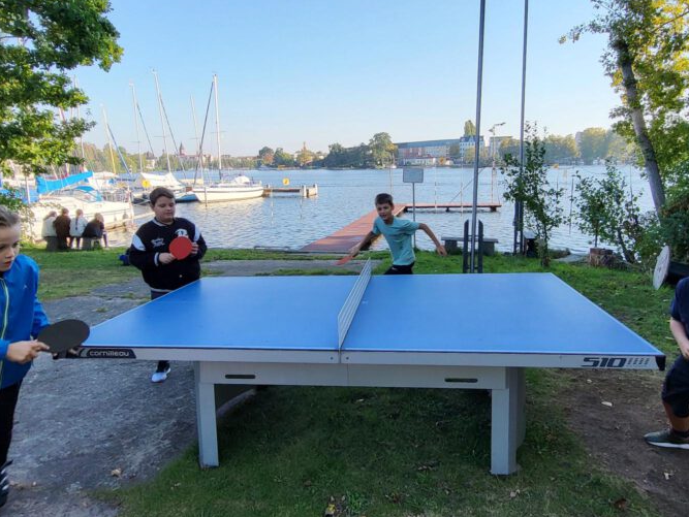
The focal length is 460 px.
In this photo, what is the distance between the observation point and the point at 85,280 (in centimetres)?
1014

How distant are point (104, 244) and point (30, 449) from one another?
58.5 feet

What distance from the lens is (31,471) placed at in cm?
337

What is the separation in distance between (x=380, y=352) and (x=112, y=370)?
379 cm

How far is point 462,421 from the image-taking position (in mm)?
3653

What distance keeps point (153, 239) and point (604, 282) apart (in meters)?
7.91

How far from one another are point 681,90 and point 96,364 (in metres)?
14.1

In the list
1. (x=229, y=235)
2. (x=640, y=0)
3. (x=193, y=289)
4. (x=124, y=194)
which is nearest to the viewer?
(x=193, y=289)

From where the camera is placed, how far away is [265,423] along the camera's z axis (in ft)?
12.5

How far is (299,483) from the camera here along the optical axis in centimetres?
303

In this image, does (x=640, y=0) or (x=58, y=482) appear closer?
(x=58, y=482)

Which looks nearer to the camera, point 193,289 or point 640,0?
point 193,289

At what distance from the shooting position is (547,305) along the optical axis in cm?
316

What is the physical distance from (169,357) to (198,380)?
50cm

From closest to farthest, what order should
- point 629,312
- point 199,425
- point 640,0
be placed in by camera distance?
1. point 199,425
2. point 629,312
3. point 640,0

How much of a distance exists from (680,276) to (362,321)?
2201 mm

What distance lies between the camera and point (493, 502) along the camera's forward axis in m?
2.75

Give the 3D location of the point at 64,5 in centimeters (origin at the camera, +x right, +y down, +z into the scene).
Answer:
(-679, -623, 1122)

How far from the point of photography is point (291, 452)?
11.0ft

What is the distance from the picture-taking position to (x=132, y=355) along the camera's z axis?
2669mm

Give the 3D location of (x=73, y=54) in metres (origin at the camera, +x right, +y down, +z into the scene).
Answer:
(-6.88, -5.29, 11.86)

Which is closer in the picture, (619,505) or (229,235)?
(619,505)

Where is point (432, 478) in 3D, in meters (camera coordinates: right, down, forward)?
(0.57, 1.39, 3.00)
